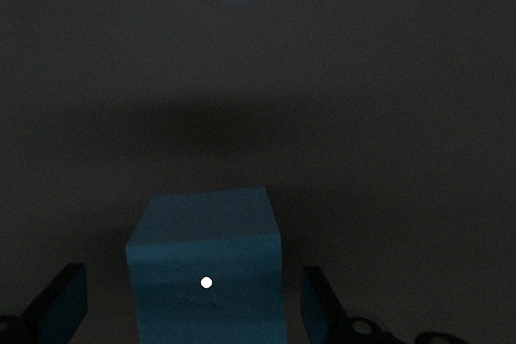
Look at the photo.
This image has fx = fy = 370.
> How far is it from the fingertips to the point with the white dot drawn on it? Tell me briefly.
approx 2.7 cm
